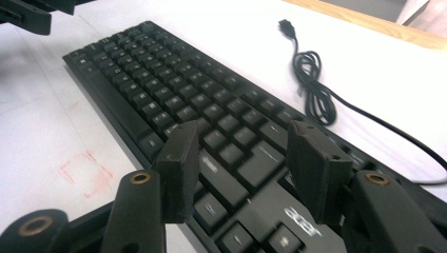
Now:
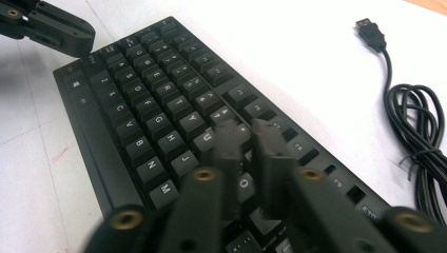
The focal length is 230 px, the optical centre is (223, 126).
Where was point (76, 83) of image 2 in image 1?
[82, 60]
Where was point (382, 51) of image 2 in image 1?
[293, 37]
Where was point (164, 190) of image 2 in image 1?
[152, 106]
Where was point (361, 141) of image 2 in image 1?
[276, 84]
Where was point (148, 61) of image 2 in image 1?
[134, 45]
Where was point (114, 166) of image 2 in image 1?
[117, 100]
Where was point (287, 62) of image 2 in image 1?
[232, 46]
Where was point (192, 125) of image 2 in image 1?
[168, 75]
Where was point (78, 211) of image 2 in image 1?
[91, 132]
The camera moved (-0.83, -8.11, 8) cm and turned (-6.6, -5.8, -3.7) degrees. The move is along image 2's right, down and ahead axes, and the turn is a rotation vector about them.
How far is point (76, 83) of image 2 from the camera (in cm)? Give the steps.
Match in image 1: (82, 60)
Lens distortion: small
With the camera's turn undone = (82, 60) rotated by (6.6, 5.8, 3.7) degrees = (112, 26)
Parallax in y = 26 - 83 = -57 px
Pixels from centre = 26 - 126 = -100 px
Depth = (focal length * move down - pixels from centre * move ahead) / parallax = (230 * (-8.11) - (-100) * 8) / (-57) = (-1865.3 - (-800)) / (-57) = -1065.3 / (-57) = 18.7 cm
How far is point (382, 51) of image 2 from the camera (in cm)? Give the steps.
Match in image 1: (293, 37)
Lens distortion: small
With the camera's turn undone = (293, 37) rotated by (6.6, 5.8, 3.7) degrees = (331, 7)
Parallax in x = 331 - 382 = -51 px
Pixels from centre = 331 - 223 = 108 px
Depth = (focal length * move right - pixels from centre * move ahead) / parallax = (230 * (-0.83) - 108 * 8) / (-51) = (-190.9 - 864) / (-51) = -1054.9 / (-51) = 20.7 cm
